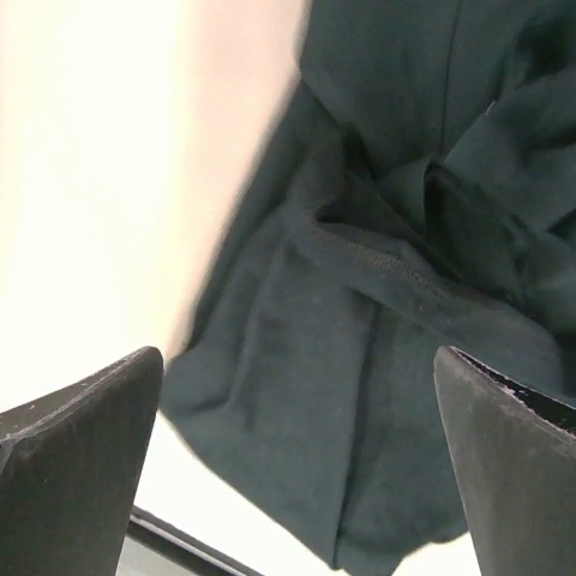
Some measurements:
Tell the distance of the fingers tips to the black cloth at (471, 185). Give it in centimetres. 10.2 centimetres
